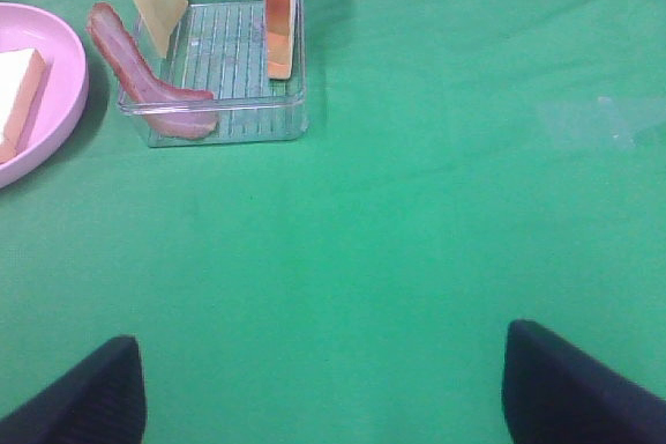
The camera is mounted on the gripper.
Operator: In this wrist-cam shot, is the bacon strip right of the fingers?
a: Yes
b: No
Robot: b
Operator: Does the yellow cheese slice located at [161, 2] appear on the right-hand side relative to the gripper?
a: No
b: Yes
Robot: a
